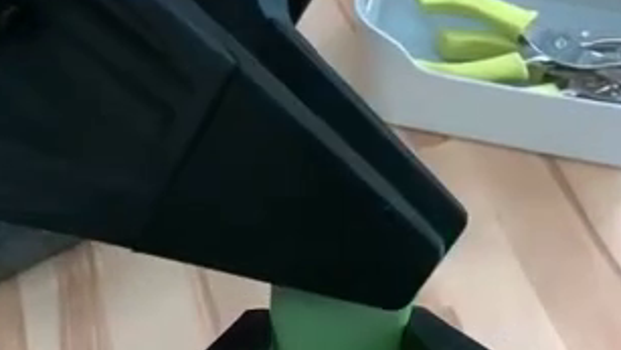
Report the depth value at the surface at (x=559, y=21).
Around 437 mm.
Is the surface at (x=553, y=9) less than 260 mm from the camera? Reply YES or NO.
NO.
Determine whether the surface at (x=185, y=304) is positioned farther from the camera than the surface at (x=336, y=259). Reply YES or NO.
YES.
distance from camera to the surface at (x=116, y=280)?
It's 357 mm away.
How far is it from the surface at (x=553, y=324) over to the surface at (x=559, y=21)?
Close to 203 mm.
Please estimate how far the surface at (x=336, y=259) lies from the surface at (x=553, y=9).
Close to 405 mm.
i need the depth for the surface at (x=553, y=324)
The depth is 340 mm.
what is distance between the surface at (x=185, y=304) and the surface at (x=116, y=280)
It's about 42 mm.
